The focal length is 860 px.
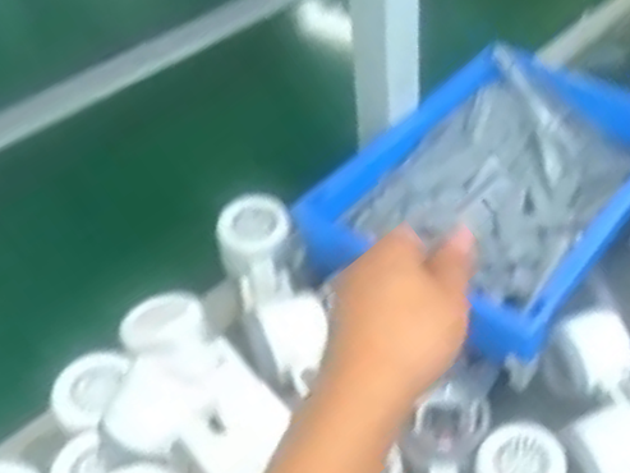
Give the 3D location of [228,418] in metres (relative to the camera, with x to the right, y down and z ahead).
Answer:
(-0.053, 0.117, 0.564)

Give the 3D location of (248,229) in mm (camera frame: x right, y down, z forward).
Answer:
(-49, -5, 695)

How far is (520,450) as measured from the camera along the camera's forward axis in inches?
20.57

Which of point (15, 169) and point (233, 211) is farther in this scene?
point (15, 169)

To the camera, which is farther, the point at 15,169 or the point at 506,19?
the point at 506,19

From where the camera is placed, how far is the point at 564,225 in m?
0.667

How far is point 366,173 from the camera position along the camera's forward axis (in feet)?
2.331

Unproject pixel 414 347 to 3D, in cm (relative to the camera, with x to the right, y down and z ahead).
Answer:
(4.6, 5.1, 39.0)

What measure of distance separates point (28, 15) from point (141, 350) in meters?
0.707

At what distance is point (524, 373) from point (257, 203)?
0.828ft

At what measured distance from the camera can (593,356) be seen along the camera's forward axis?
574 mm

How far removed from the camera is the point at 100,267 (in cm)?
94.5

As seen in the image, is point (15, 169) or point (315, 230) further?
point (15, 169)

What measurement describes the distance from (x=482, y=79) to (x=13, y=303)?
0.511 meters

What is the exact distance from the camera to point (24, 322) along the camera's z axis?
0.914 m

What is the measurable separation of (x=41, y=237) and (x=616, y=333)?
598mm

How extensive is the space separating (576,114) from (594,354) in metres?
0.277

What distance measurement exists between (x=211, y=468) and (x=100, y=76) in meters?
0.620

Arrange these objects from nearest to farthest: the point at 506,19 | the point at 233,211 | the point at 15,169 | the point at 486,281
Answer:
the point at 486,281 < the point at 233,211 < the point at 15,169 < the point at 506,19

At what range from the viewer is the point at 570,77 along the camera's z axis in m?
0.778

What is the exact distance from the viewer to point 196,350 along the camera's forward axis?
23.52 inches

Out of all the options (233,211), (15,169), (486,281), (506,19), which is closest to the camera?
(486,281)

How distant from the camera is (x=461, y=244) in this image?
1.551ft
